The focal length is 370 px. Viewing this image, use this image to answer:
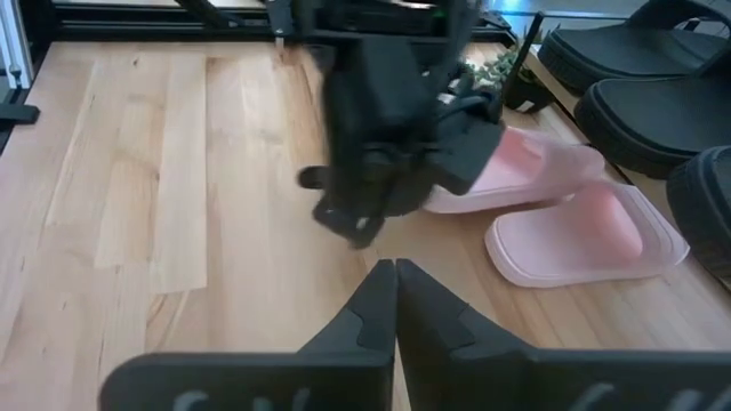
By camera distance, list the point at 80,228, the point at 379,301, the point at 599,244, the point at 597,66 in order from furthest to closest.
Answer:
the point at 599,244
the point at 80,228
the point at 597,66
the point at 379,301

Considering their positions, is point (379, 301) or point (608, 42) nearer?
point (379, 301)

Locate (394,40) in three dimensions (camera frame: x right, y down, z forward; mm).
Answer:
(16, -83, 183)

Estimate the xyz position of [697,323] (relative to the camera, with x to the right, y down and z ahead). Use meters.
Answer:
(0.336, 0.117, 0.367)

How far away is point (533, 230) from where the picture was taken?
38.6 cm

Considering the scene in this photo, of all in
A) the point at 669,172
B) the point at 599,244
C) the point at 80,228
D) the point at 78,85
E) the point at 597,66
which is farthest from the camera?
the point at 78,85

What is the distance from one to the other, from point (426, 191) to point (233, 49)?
1.589 feet

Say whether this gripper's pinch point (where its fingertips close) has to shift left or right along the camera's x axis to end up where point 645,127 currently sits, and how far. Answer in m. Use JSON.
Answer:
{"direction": "right", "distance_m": 0.187}

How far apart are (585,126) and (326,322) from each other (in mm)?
260

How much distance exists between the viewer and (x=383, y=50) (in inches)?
6.97

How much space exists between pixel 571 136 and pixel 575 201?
0.557 ft

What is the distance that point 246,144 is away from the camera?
0.436 m

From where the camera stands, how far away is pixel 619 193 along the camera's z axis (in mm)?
397

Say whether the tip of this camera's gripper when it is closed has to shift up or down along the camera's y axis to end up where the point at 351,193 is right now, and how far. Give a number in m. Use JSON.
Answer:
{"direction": "up", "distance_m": 0.026}

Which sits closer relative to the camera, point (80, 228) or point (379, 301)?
point (379, 301)

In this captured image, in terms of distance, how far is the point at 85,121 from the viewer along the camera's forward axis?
1.393 ft

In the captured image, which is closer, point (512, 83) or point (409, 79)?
point (409, 79)

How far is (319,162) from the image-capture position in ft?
1.424

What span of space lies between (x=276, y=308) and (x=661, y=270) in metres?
0.388

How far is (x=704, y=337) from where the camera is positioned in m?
0.358

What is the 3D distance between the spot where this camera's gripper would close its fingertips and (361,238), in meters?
0.169

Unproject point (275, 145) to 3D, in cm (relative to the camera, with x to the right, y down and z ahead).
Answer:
(-10.4, -7.4, 44.3)

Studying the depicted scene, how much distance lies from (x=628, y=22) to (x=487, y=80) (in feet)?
0.705

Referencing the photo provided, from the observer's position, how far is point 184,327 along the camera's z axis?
0.297 meters

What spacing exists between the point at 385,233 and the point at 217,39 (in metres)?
0.419

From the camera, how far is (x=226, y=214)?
0.371 m

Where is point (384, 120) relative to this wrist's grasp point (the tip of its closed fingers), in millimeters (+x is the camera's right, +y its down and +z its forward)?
(-1, -55, 48)
